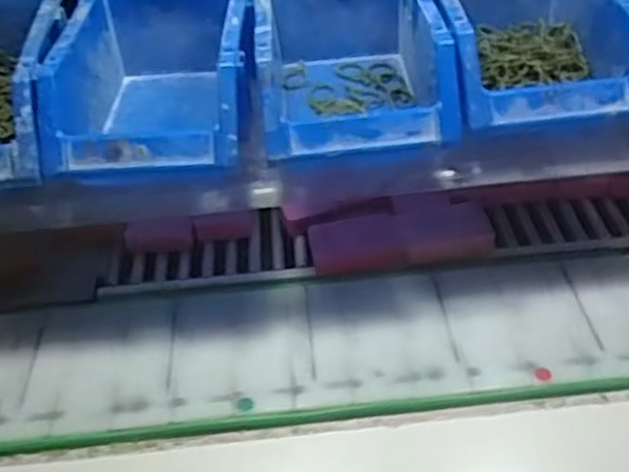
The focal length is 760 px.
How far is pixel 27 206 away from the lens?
1.659 ft

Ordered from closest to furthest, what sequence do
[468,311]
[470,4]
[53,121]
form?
[53,121], [468,311], [470,4]

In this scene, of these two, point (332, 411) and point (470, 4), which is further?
point (470, 4)

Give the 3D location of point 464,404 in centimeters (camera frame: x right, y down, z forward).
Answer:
(9.6, 10.8, 49.0)

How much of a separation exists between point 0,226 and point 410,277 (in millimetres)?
289

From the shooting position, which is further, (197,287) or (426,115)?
(197,287)

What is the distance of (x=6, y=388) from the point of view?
0.51 meters

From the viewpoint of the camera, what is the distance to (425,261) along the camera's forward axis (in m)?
0.58

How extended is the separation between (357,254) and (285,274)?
58mm

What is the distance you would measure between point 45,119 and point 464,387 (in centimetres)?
31.3

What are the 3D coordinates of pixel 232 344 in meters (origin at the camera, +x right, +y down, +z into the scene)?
(-0.056, 0.075, 0.529)

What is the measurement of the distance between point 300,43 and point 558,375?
31.1 centimetres

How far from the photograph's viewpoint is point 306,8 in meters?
0.58

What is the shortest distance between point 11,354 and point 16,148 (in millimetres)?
155

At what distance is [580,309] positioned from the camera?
534 millimetres

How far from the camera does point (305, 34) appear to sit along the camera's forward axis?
59.4 cm

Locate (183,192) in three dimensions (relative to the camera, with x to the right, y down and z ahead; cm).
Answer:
(-8.6, -2.9, 50.4)

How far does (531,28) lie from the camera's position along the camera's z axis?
60.5cm

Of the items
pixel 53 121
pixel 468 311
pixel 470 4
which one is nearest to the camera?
pixel 53 121

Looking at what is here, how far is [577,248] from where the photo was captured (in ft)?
1.93

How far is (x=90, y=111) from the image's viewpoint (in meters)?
0.53

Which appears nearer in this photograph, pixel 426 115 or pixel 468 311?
pixel 426 115

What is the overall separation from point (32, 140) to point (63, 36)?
0.274ft
